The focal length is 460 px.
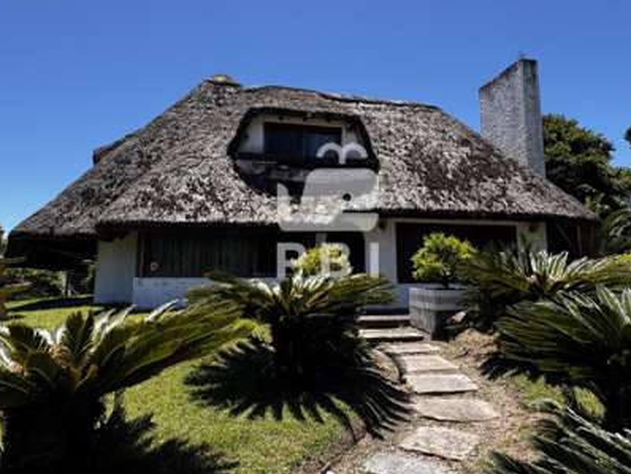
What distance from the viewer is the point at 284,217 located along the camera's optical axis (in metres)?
11.6

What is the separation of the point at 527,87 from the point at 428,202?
601 centimetres

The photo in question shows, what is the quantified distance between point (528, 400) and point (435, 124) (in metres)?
11.6

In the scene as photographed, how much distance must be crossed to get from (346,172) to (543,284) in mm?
7273

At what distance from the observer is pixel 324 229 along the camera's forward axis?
38.6 ft

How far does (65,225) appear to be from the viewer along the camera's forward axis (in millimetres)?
12057

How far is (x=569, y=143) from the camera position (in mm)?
24482

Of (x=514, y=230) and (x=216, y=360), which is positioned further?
(x=514, y=230)

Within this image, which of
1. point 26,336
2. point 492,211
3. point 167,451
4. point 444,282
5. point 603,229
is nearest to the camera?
point 26,336

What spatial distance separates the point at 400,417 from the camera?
16.0 feet

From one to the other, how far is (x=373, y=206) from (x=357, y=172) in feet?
5.76

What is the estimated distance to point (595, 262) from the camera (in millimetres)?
7508

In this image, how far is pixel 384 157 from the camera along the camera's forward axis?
13.2 metres

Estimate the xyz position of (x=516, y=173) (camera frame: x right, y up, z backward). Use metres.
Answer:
(6.12, 1.98, -13.76)

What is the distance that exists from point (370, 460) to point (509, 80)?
1451 centimetres

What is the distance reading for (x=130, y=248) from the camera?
12.4 meters

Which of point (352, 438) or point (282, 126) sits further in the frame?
point (282, 126)

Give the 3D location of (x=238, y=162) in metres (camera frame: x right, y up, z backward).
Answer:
(-2.07, 2.09, -12.61)

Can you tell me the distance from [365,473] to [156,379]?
9.67ft

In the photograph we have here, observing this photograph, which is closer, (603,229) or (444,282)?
(444,282)

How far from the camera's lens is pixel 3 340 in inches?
124

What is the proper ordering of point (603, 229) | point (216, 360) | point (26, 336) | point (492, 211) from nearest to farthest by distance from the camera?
1. point (26, 336)
2. point (216, 360)
3. point (492, 211)
4. point (603, 229)

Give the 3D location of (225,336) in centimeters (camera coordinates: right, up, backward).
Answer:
(-61, -68, -328)
